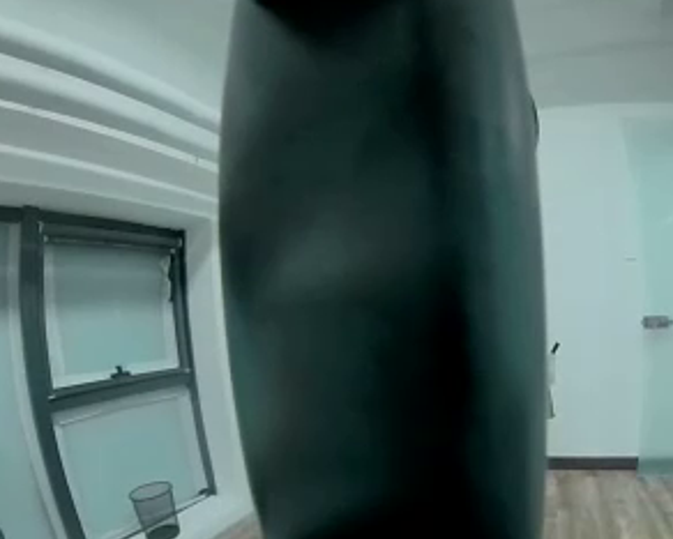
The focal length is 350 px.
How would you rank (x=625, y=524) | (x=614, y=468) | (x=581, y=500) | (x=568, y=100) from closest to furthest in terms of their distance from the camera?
(x=625, y=524), (x=581, y=500), (x=614, y=468), (x=568, y=100)

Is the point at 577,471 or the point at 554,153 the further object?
the point at 554,153

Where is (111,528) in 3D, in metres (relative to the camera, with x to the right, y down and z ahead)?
(-1.335, 1.288, 1.483)

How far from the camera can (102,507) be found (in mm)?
1499

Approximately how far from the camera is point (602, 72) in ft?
6.501

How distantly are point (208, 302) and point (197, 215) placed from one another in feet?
1.692

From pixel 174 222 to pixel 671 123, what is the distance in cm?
317.9

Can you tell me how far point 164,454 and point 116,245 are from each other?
1263 millimetres

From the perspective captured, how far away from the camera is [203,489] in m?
2.031

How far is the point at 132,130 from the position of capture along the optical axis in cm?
160.8

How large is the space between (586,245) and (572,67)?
1341mm

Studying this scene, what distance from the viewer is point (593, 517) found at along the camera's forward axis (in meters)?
1.131

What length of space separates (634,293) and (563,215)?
67.6cm

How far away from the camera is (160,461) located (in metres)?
1.883

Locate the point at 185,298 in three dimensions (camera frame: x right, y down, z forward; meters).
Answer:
(-0.959, 0.150, 2.237)

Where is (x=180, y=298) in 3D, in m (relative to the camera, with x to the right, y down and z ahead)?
(-0.980, 0.147, 2.215)

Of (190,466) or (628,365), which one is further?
(190,466)

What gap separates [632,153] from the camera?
70.47 inches

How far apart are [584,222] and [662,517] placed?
1.806 m

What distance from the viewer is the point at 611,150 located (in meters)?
1.867

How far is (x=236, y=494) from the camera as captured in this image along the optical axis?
1929 mm

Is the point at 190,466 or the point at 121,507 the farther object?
the point at 190,466

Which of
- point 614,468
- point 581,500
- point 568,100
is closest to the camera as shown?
point 581,500
